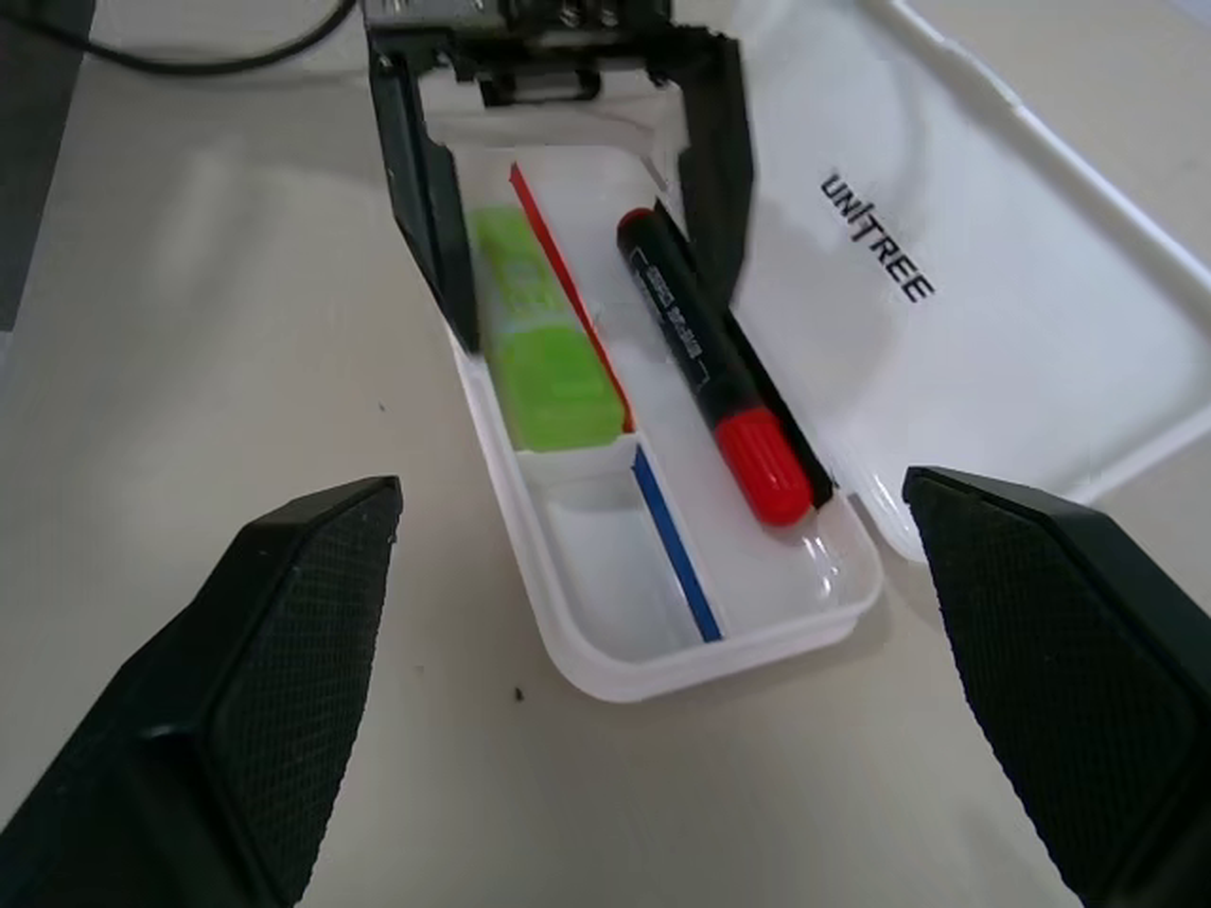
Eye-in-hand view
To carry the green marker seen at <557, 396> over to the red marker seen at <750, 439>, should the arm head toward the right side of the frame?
yes
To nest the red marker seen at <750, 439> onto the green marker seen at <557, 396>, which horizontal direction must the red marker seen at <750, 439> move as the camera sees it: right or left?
left
